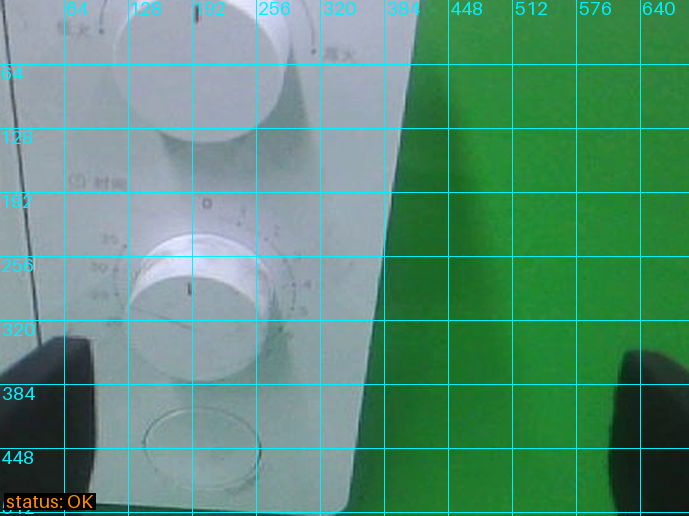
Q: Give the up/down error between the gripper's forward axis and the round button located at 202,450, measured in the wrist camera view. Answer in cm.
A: Just 10.2 cm down.
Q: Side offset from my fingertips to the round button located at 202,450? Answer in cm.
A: I'd say 4.8 cm to the left.
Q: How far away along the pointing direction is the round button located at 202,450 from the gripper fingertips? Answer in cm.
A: Still 12.1 cm.
